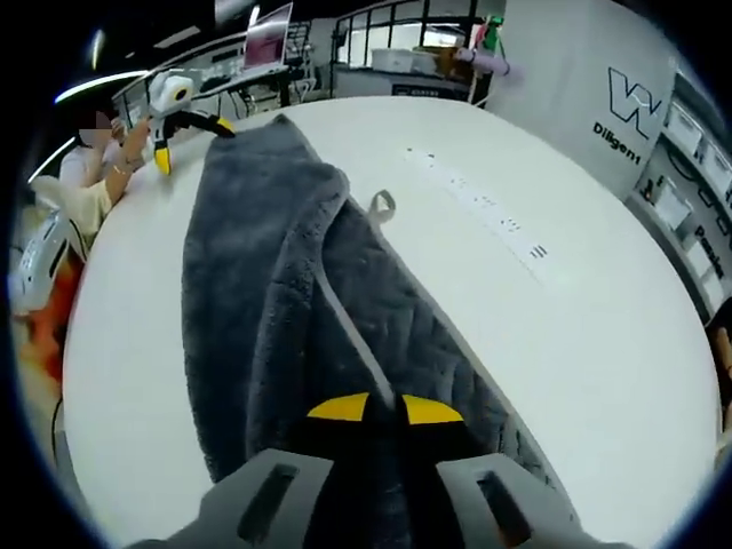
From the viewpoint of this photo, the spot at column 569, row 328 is 6 inches away.
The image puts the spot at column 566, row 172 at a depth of 15 inches.
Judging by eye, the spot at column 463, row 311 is 6 inches from the camera.
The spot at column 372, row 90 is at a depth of 68 inches.
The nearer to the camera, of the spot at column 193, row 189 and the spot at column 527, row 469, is the spot at column 527, row 469.
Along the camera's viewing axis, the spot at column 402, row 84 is 61 inches out.
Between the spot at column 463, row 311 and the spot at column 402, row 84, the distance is 89 inches.
